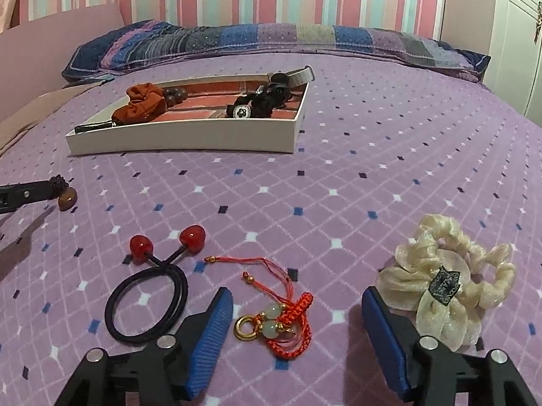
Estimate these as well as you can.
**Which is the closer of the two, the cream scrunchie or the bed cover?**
the cream scrunchie

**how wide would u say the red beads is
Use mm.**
approximately 16 millimetres

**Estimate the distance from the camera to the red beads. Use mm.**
approximately 143 millimetres

